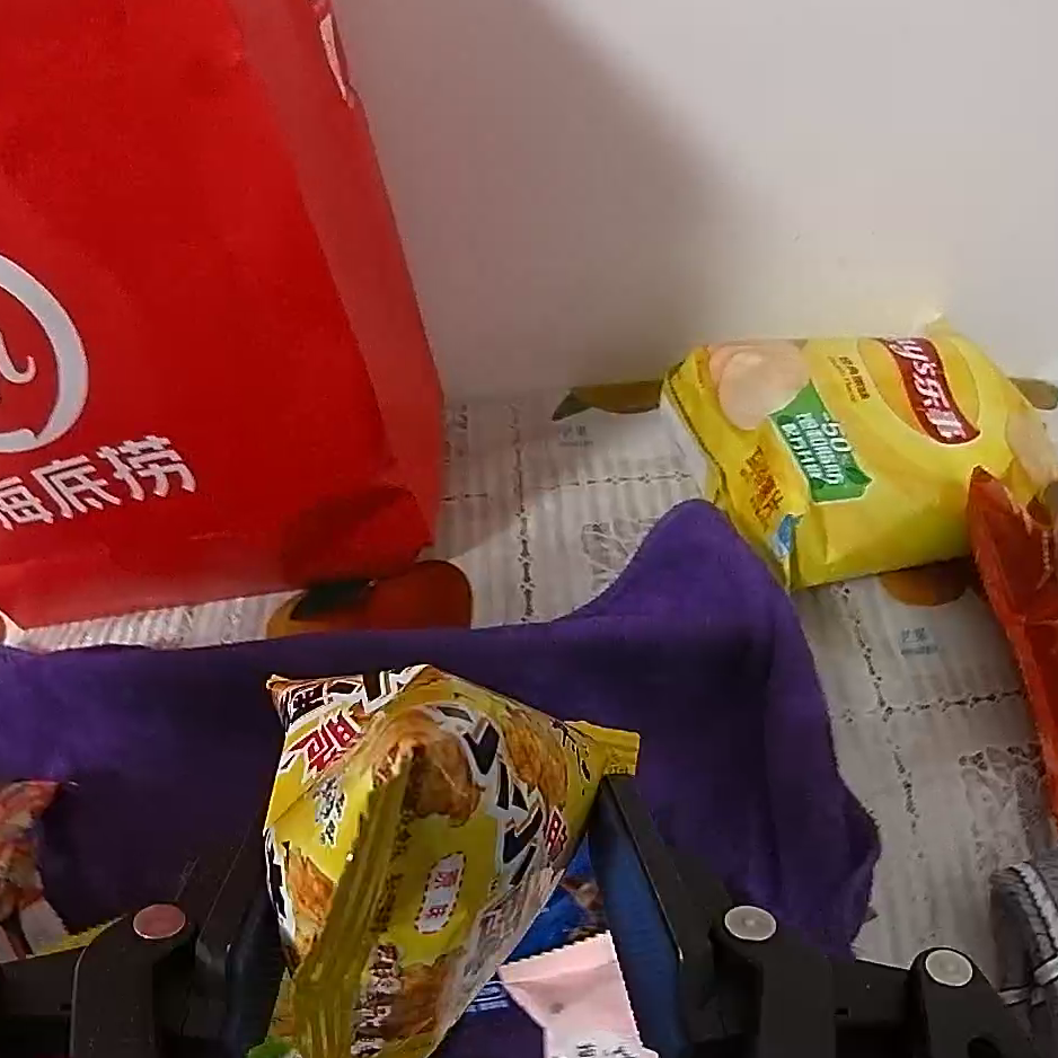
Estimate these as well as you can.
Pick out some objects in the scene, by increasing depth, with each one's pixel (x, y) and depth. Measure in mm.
1. blue snack packet: [573, 913]; 174 mm
2. yellow chip bag: [838, 459]; 204 mm

